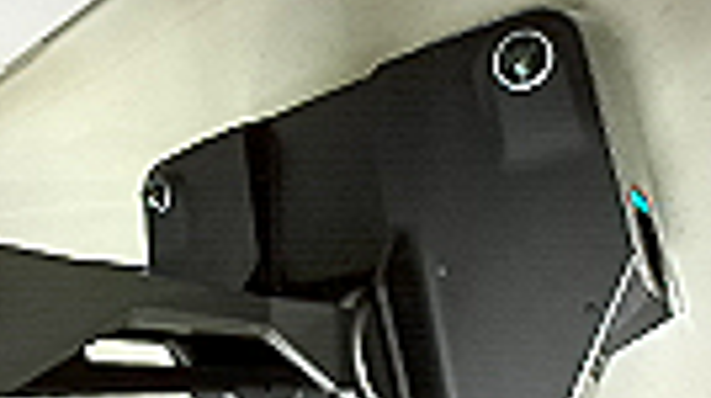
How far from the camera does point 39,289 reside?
9.29 inches

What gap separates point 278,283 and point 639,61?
56.8 cm

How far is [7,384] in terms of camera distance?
0.742 feet

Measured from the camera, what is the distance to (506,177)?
449 mm

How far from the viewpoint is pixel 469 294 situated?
1.496ft

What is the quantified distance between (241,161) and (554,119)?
15.44 inches

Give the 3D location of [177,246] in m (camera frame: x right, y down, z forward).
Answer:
(-0.252, 0.069, 0.693)

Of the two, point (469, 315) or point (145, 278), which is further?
point (469, 315)

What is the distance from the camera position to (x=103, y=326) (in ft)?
0.844

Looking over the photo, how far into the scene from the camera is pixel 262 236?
2.073ft

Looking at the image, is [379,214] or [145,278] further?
[379,214]

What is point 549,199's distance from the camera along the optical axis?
16.88 inches

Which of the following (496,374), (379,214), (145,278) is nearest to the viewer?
(145,278)

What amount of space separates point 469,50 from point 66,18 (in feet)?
3.542

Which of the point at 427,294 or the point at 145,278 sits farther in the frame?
the point at 427,294

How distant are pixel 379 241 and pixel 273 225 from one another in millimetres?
176

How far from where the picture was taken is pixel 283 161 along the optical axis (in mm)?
660

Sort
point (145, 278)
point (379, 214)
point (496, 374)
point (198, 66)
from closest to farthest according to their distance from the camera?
point (145, 278) < point (496, 374) < point (379, 214) < point (198, 66)

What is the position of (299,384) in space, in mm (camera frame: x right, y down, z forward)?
(-47, 158, 406)

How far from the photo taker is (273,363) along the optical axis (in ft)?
1.338

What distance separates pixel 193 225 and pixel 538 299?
47.0cm

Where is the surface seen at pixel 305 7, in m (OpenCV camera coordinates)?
(-0.092, -0.352, 0.898)

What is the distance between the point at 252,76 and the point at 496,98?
631 millimetres
